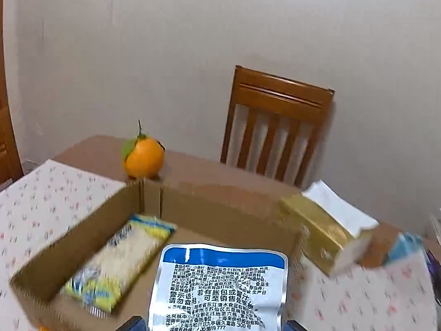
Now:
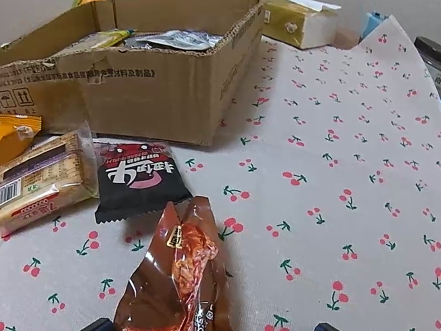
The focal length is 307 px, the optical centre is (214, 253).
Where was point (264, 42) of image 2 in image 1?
[299, 265]
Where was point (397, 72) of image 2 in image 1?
[409, 312]
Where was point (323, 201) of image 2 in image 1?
out of view
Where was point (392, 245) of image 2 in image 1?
out of view
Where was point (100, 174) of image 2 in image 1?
out of view
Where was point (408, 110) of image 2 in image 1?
out of view
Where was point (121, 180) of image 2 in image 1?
out of view
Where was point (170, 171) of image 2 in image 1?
out of view
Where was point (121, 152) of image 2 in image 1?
out of view
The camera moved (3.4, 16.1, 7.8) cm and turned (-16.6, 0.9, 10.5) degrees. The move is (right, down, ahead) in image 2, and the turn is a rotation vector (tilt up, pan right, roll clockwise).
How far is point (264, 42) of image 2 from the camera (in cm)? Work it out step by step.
In image 1: (299, 265)
Lens distortion: too large to triangulate
Estimated depth ~ 35.3 cm
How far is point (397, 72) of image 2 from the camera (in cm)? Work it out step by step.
In image 1: (409, 312)
Lens distortion: too large to triangulate
Estimated depth ~ 29.6 cm
